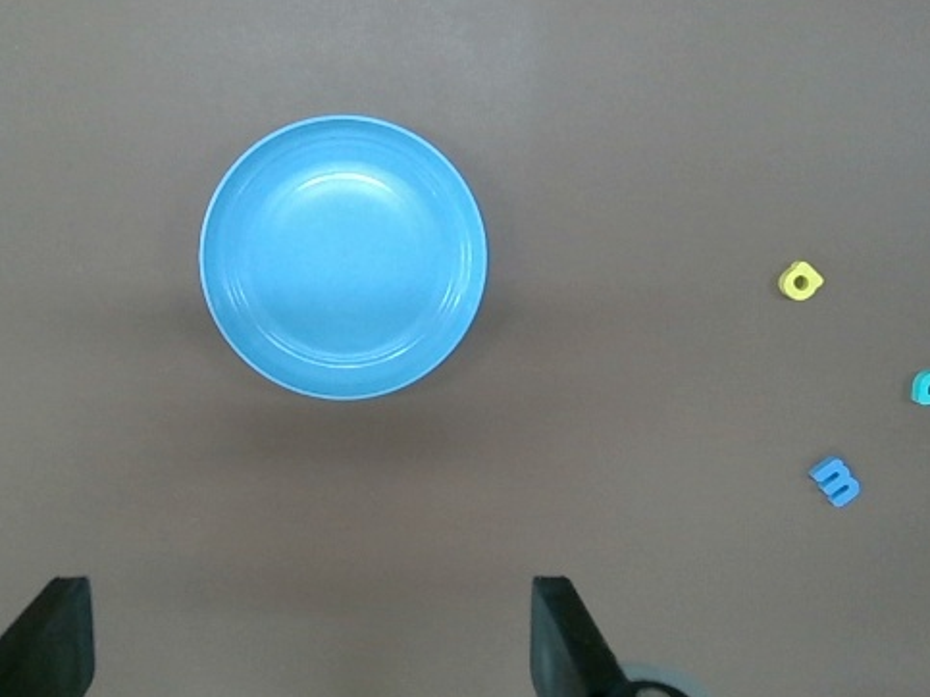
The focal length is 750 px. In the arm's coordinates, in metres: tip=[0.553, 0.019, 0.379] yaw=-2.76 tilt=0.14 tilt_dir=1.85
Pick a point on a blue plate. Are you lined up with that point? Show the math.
Blue plate: at (343, 239)
Where the gripper would land: (353, 275)
Gap right in the image ≈ -0.007 m
Gap up in the image ≈ 0.025 m
Image right, in the arm's axes = (cos(yaw), sin(yaw)) = (cos(-2.76), sin(-2.76)) = (-0.928, -0.372)
Image up, in the arm's axes = (-sin(yaw), cos(yaw)) = (0.372, -0.928)
Move = gap right × image right + gap up × image up = -0.007 × (-0.928, -0.372) + 0.025 × (0.372, -0.928) = (0.016, -0.021) m
New position = tip + move = (0.553, 0.019) + (0.016, -0.021) = (0.569, -0.002) m
Distance to move = √(0.016² + (-0.021)²) = 0.026 m
Lined up (within 0.02 m)? 0.026 ≥ 0.02, so no
